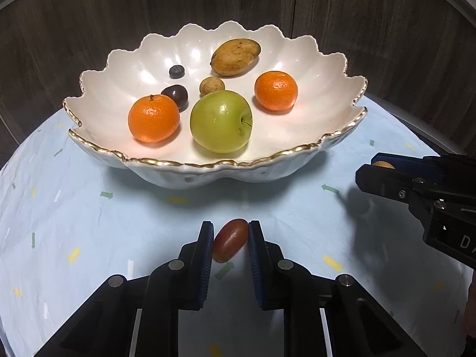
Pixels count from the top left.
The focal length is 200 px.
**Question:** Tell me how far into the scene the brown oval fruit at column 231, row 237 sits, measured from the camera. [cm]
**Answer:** 11.7 centimeters

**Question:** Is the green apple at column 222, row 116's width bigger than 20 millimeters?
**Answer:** yes

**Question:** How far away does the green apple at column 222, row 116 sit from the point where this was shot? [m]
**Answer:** 0.133 meters

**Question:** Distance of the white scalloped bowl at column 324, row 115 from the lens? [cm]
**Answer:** 16.8 centimeters

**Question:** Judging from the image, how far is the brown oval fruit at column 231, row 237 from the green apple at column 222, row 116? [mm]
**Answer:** 79 millimeters

